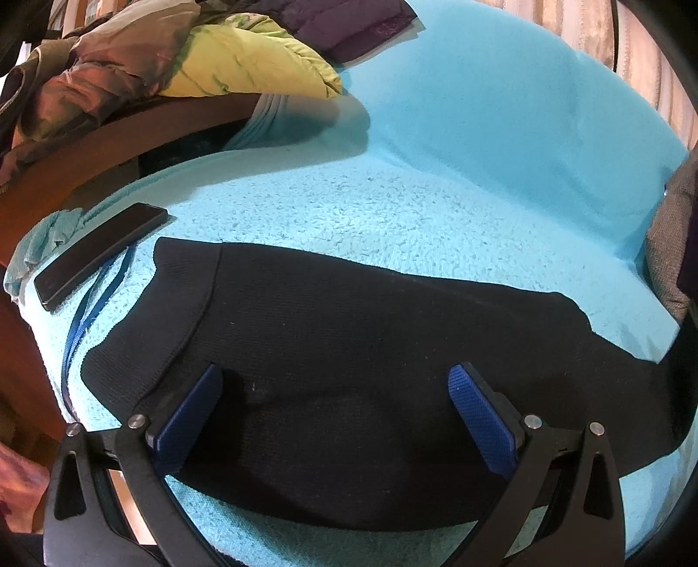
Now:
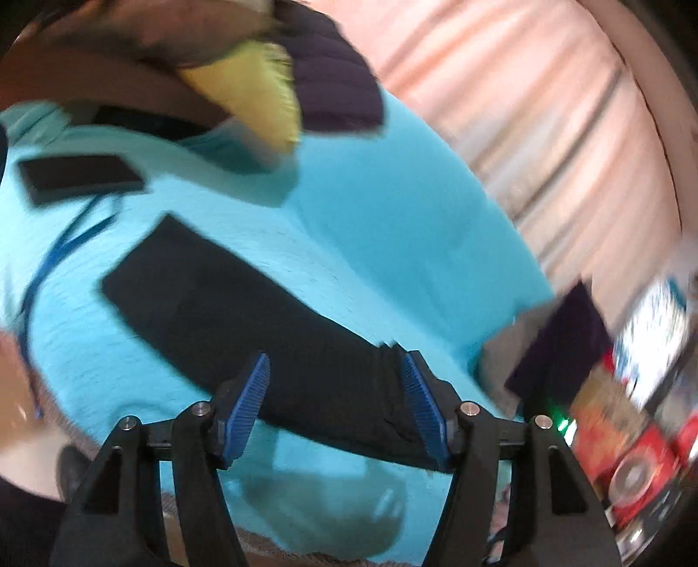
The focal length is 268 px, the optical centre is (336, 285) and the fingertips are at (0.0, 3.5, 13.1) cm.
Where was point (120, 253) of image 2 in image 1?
[126, 311]
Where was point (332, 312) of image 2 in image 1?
[457, 255]
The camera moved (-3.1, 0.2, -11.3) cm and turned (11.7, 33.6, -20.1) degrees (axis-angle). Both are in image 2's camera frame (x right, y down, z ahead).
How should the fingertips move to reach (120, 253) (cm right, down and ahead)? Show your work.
In image 1: (126, 311)
Lens distortion: too large to triangulate
Estimated depth: about 15.1 cm
Right of the camera: about -16.2 cm
Down from the camera: about -2.4 cm
From the fingertips = (right, down, depth) - fingertips = (-16.2, -2.4, 15.1) - (0.0, 3.5, 13.1) = (-16.2, -5.9, 2.0) cm
Between the fingers? no
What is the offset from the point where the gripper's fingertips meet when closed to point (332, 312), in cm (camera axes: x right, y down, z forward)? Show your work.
In image 1: (457, 255)
Lens distortion: too large to triangulate
Estimated depth: about 37.8 cm
Right of the camera = (x - centre x) * depth / focal length = (332 - 336) * 37.8 / 268 = -0.6 cm
Down from the camera = (y - centre y) * depth / focal length = (312 - 285) * 37.8 / 268 = 3.8 cm
From the fingertips = (right, down, depth) - fingertips = (-0.6, 3.8, 37.8) - (0.0, 3.5, 13.1) = (-0.6, 0.3, 24.7) cm
Between the fingers? no
